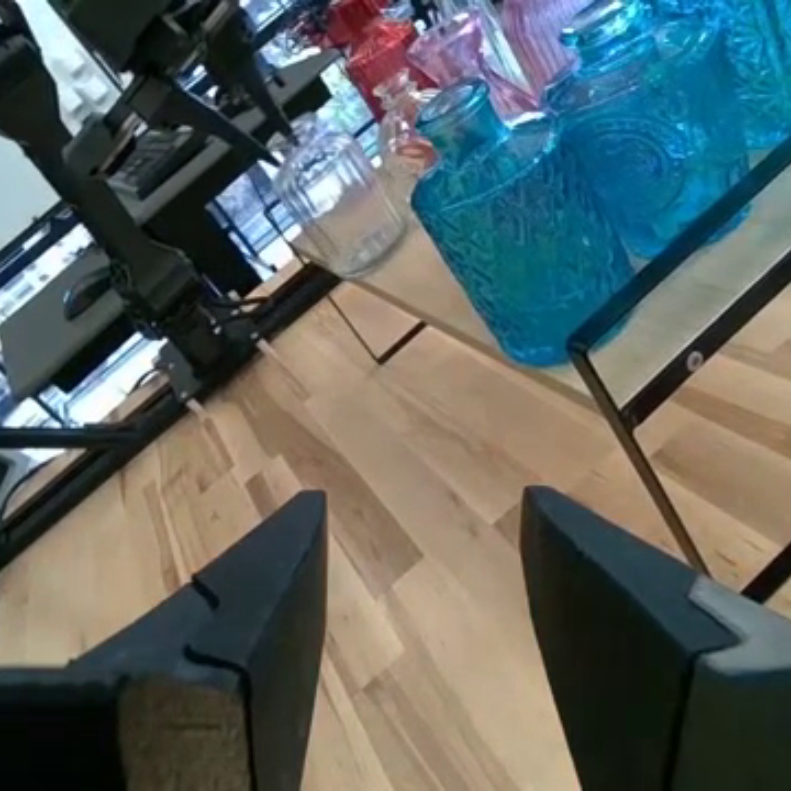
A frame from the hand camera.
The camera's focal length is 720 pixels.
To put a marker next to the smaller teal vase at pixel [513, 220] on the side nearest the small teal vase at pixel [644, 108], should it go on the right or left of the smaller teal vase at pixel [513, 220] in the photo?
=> right
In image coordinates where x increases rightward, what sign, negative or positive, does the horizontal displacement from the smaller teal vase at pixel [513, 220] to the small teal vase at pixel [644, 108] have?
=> positive
